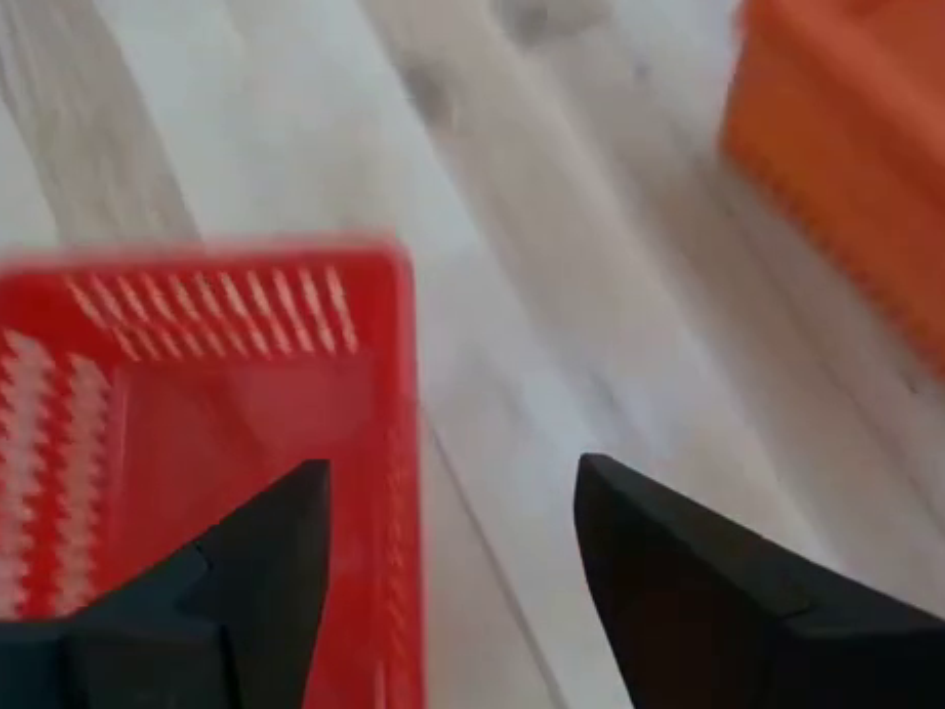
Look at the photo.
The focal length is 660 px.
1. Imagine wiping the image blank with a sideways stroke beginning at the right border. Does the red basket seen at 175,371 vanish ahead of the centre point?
No.
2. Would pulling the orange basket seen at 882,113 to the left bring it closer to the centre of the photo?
Yes.
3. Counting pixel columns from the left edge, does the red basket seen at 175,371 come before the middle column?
Yes.
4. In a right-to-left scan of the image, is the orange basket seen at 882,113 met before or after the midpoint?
Before.
